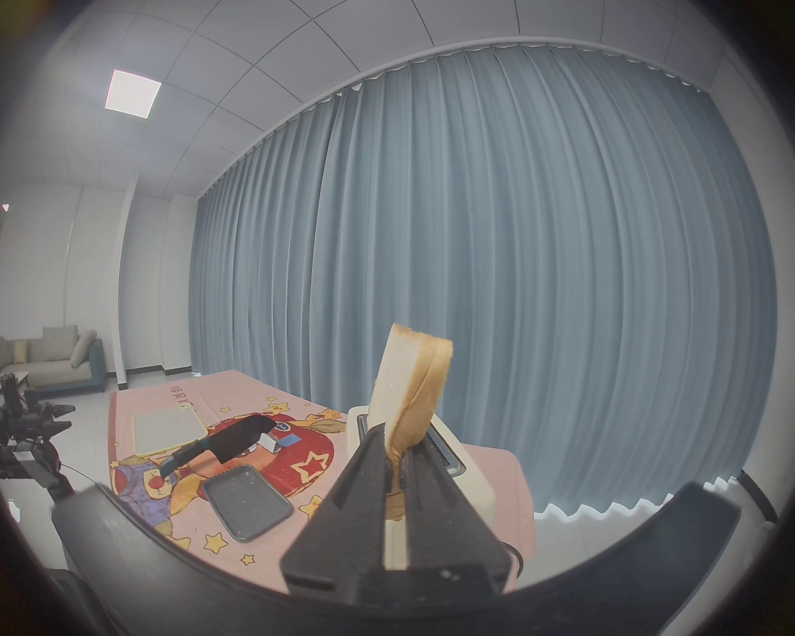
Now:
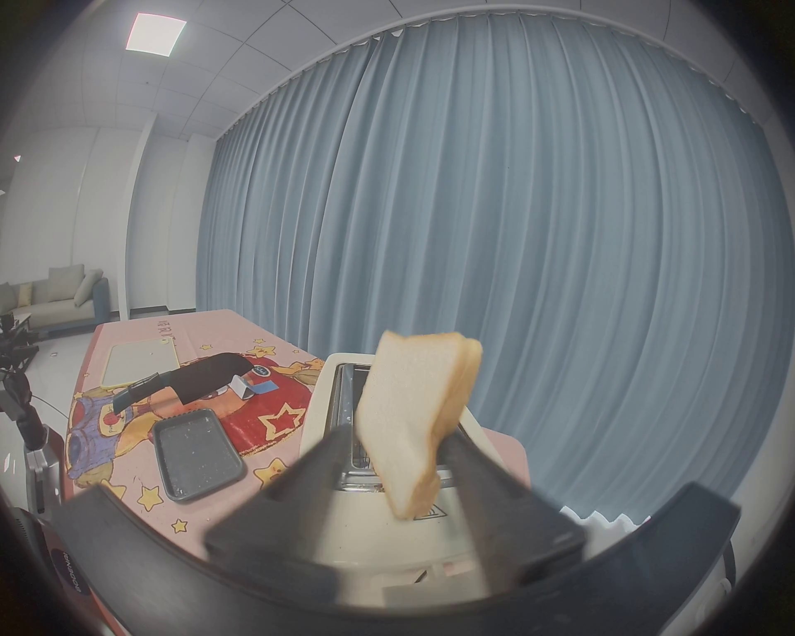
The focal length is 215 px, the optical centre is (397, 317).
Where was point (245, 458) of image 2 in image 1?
[289, 499]
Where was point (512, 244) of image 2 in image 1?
[484, 278]
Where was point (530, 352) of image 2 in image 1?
[517, 371]
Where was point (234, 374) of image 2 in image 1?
[261, 433]
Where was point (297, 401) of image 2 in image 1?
[320, 448]
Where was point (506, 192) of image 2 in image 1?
[472, 233]
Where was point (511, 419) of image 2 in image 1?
[512, 435]
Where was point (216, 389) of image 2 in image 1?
[248, 447]
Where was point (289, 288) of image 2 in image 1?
[286, 342]
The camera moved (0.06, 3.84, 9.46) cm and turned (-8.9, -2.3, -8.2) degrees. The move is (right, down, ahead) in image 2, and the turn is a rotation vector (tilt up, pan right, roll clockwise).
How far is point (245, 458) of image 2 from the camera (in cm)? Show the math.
In image 1: (289, 499)
Lens distortion: too large to triangulate
Depth by eye ≈ 21.9 cm
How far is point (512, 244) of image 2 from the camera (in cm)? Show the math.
In image 1: (484, 278)
Lens distortion: too large to triangulate
Depth by eye ≈ 73.9 cm
